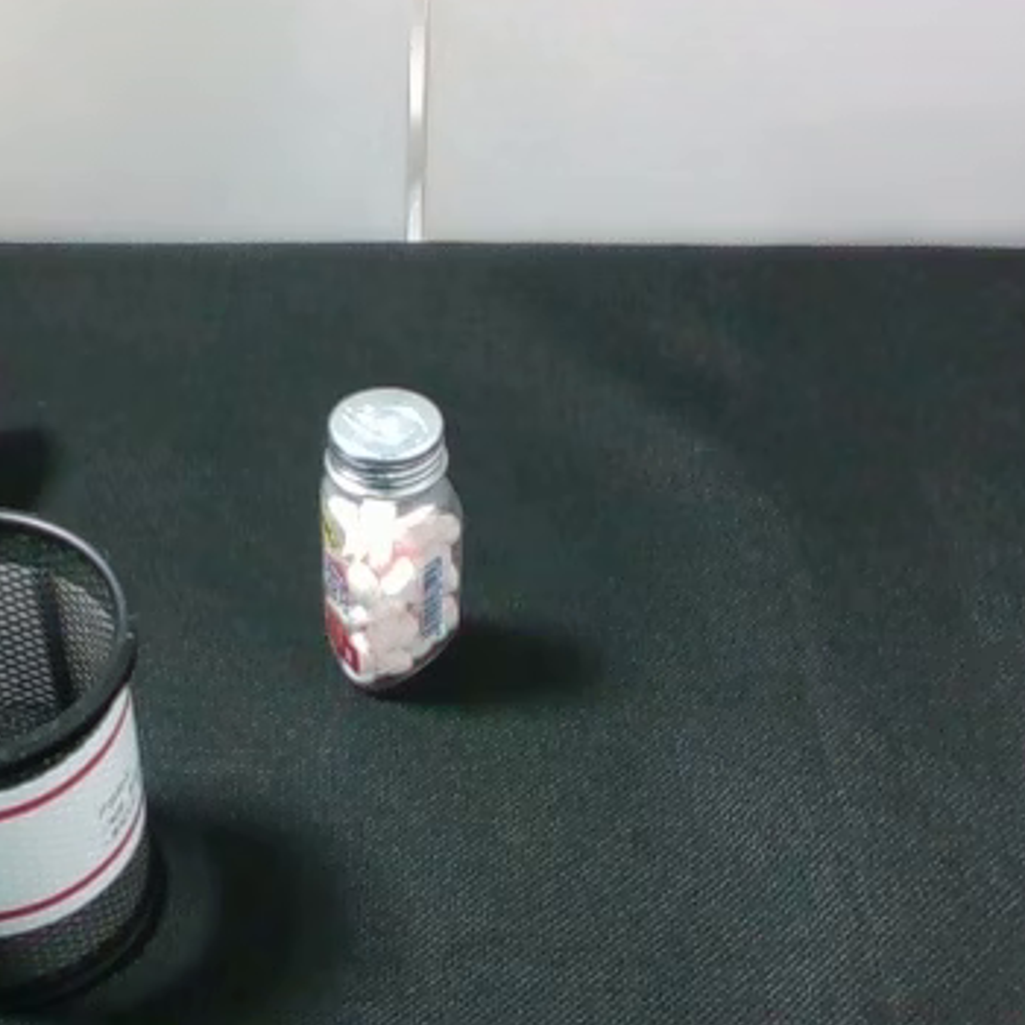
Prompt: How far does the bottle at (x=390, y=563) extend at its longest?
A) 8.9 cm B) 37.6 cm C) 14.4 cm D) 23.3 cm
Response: A

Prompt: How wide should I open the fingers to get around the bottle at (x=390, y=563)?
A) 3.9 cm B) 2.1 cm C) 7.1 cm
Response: A

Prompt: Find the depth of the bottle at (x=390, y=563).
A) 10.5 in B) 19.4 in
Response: B

